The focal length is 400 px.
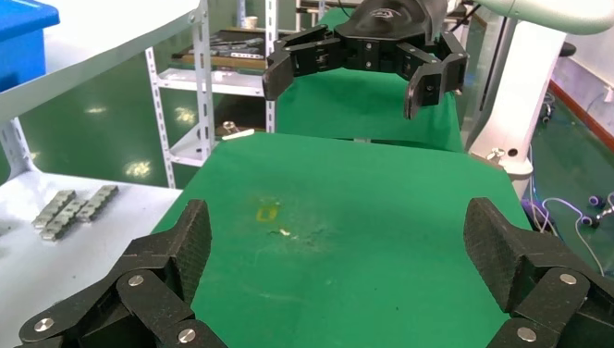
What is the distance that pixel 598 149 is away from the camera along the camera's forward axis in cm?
277.7

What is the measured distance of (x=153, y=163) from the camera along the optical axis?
2262 mm

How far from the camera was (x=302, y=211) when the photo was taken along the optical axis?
2.138 ft

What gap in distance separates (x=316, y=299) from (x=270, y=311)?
60mm

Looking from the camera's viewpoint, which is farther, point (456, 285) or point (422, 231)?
point (422, 231)

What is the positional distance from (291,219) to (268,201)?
0.061m

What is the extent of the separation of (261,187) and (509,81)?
1303 millimetres

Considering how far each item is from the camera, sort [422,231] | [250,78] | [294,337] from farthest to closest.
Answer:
[250,78], [422,231], [294,337]

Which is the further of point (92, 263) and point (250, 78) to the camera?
point (250, 78)

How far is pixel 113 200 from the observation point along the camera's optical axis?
2.707 ft

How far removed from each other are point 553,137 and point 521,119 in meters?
1.585

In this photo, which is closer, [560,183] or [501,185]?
[501,185]

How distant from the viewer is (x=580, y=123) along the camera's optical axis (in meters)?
3.141

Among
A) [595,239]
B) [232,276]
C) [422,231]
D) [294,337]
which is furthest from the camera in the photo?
[595,239]

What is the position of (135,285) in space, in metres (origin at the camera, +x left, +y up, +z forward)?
(0.044, -0.029, 0.103)

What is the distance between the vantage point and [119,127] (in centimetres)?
259.9

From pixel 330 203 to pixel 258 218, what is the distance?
0.125 m

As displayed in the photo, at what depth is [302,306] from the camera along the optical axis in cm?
48.7

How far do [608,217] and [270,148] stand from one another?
214.9 centimetres

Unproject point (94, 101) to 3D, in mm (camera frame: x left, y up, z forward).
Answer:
(1548, 528, 2936)

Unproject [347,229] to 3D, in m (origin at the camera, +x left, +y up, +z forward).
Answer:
(-0.061, -0.086, 0.615)

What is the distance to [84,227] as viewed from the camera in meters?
0.751

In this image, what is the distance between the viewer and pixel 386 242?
23.52 inches
